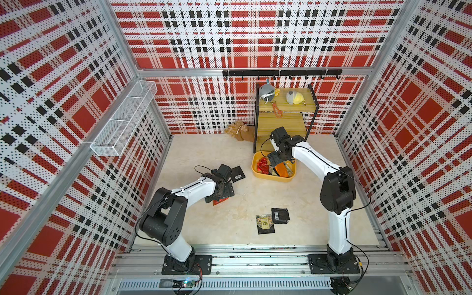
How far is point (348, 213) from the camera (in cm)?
58.1
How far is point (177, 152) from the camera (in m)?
1.163
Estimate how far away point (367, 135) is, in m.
1.001
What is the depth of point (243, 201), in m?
0.942
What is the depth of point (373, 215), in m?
0.935
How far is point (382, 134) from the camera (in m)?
0.888
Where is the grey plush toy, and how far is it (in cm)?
(266, 91), 87.0 cm
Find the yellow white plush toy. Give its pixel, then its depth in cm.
(292, 97), 86.6 cm
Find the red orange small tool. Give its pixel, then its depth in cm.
(278, 113), 86.2 cm
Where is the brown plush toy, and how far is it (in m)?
(238, 129), 1.153 m
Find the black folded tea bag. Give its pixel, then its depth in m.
(280, 215), 0.882 m
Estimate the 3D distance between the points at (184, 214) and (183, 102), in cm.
78.7
